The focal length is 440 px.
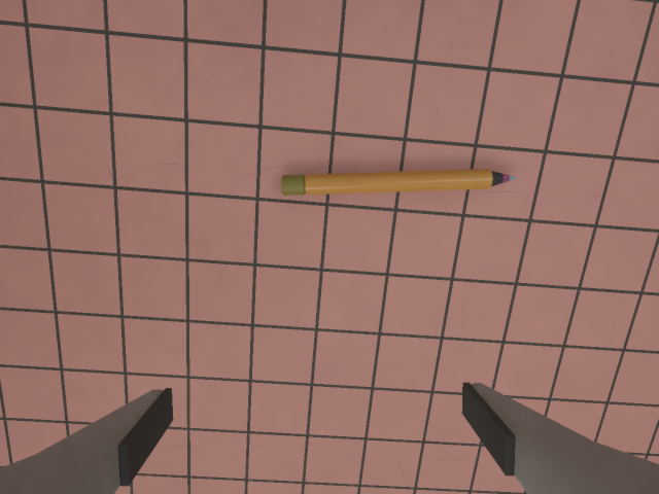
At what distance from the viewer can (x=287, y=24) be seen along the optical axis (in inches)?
9.79

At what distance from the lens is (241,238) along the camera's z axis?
0.284m

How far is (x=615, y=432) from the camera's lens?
335 millimetres

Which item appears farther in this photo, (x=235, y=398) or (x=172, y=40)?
(x=235, y=398)

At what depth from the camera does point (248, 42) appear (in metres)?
0.251

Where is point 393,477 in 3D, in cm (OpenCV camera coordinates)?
(5.0, 18.0, 34.2)

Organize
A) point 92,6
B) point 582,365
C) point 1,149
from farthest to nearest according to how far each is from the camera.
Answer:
point 582,365
point 1,149
point 92,6

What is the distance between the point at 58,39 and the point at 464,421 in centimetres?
36.7

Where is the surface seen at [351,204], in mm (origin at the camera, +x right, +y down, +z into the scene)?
(14, -27, 279)

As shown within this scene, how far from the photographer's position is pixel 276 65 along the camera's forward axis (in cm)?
25.5

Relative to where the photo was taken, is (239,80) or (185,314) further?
(185,314)

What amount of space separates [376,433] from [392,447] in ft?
0.059

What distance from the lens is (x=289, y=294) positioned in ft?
0.972

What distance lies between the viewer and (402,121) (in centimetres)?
26.6

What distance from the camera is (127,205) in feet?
0.907

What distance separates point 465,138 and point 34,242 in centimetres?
28.2

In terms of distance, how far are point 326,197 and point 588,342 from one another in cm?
21.4
